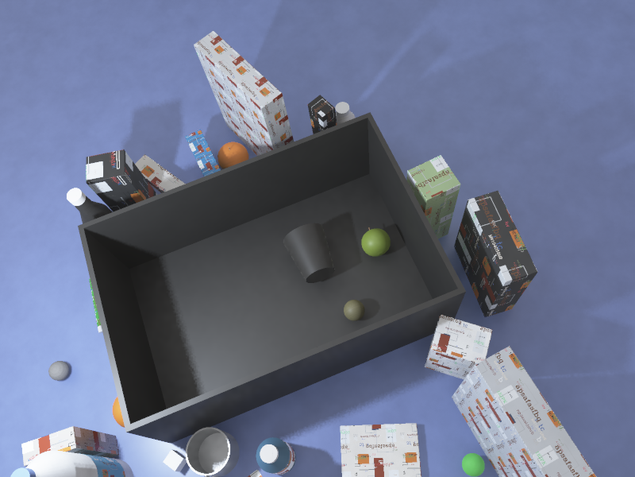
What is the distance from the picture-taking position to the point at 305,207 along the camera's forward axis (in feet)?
4.293

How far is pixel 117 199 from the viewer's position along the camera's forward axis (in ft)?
4.057

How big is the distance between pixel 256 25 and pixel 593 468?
4.202ft

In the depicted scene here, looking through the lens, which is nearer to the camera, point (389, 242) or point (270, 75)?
point (389, 242)

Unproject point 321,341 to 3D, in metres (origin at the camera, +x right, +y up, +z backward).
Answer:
(0.007, -0.209, -1.181)

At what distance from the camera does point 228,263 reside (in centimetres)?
127.2

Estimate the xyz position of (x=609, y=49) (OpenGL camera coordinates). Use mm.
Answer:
(707, 455, -1402)

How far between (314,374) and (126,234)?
0.467 meters

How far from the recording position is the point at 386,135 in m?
1.367

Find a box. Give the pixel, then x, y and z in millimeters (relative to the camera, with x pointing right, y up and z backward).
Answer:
(457, 347), at (240, -186, -996)

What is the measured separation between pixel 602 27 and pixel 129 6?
124.8cm

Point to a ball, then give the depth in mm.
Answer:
(473, 464), 1028 mm

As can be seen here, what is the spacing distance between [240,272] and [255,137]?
0.966 ft

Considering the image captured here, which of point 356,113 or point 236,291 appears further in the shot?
point 356,113

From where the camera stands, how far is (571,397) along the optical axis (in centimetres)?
109.4

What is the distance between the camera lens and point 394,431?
108.7cm

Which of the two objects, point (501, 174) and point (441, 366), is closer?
point (441, 366)

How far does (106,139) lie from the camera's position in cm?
144.3

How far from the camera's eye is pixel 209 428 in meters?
1.062
